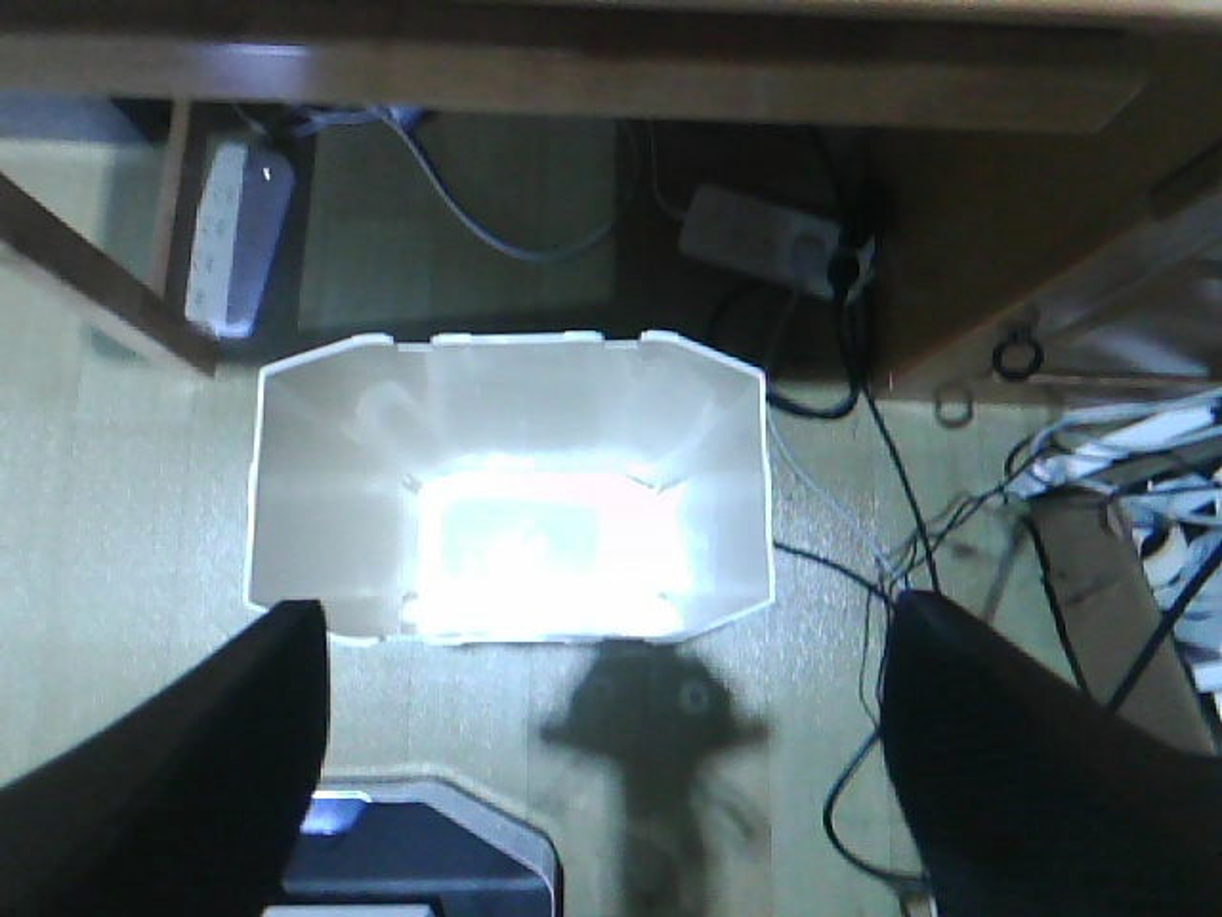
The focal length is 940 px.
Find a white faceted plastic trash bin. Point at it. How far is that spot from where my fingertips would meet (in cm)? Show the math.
Where the fingertips would meet: at (615, 663), depth ≈ 12.0 cm
White faceted plastic trash bin: at (461, 488), depth ≈ 107.0 cm
Ahead = object depth − fingertip depth = 107.0 − 12.0 = 95.0 cm
Right of the fingertips ≈ -17.5 cm
Down from the fingertips ≈ 3.9 cm
Distance = √(ahead² + right² + down²) = √(95.0² + (-17.5)² + 3.9²) = 96.7 cm
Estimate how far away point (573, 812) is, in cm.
103.0
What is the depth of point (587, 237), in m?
1.181
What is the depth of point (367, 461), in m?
0.898
